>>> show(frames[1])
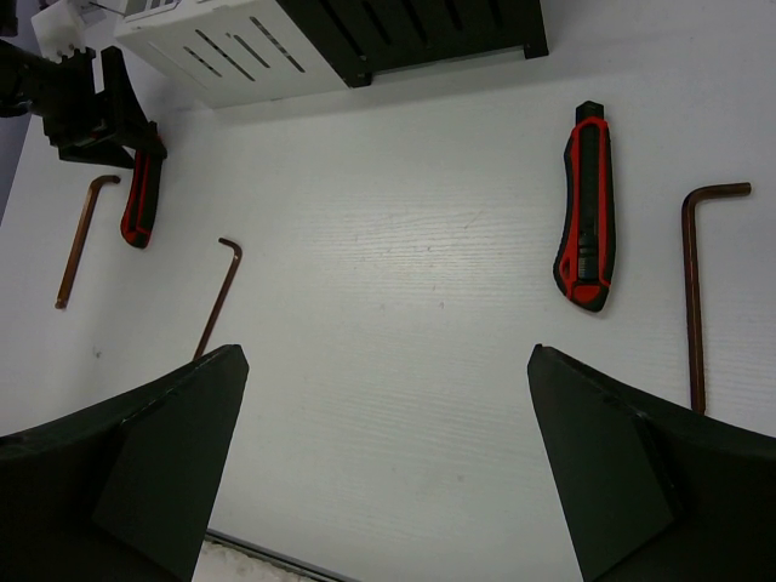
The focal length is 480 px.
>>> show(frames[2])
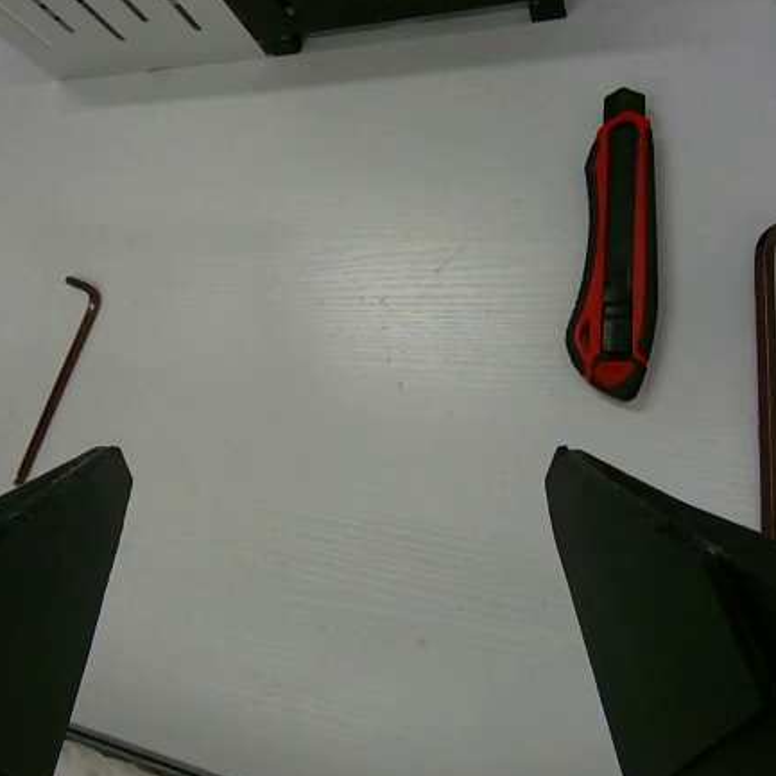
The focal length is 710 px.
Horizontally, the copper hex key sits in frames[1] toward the right.
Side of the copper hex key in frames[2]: left.
